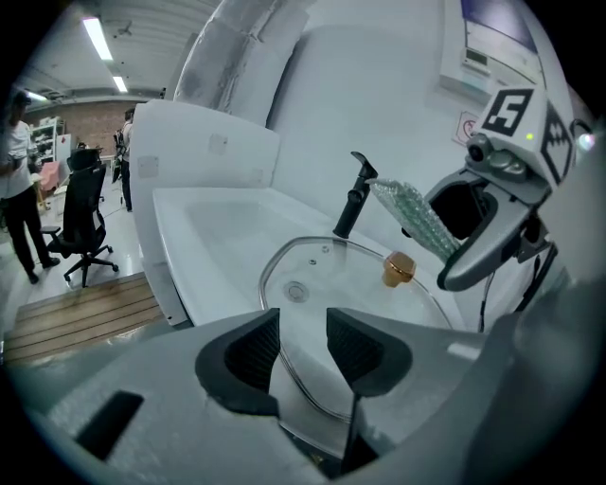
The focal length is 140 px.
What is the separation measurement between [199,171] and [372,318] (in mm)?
525

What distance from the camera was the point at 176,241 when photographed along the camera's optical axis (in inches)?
6.28

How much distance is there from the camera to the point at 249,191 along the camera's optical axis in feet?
1.54

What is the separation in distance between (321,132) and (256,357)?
59.2cm

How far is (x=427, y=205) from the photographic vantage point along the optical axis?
76mm

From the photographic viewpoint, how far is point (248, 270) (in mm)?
320

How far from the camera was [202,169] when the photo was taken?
36.0 cm

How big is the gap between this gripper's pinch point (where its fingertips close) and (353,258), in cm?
23.9

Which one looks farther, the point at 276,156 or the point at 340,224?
the point at 276,156

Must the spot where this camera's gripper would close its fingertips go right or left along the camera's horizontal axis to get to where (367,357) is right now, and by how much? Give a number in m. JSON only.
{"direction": "right", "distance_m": 0.024}

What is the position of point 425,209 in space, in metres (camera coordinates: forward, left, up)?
(0.076, -0.080, 0.020)

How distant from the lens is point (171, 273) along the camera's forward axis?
0.403 feet

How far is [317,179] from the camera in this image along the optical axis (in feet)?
1.59

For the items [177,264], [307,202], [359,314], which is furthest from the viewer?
[307,202]

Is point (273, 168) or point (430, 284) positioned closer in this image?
point (430, 284)

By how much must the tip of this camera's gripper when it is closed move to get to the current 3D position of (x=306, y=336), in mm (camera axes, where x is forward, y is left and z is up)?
(128, 3, -128)

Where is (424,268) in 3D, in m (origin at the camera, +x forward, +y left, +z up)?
(0.340, -0.352, -0.083)

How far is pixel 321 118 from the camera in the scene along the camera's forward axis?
421mm

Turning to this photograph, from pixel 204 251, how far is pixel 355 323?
192 millimetres

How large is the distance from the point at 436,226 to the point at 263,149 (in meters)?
0.60

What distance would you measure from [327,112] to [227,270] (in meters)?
0.59

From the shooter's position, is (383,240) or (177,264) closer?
(177,264)

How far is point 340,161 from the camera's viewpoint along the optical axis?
1.398 ft

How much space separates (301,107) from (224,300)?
676 millimetres

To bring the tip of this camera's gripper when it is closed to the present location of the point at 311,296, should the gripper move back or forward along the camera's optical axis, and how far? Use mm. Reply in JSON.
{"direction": "forward", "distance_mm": 205}

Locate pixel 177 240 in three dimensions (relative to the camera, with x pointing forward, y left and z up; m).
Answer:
(0.162, 0.177, 0.000)

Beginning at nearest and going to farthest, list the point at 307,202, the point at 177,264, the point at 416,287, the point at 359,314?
the point at 359,314 → the point at 177,264 → the point at 416,287 → the point at 307,202
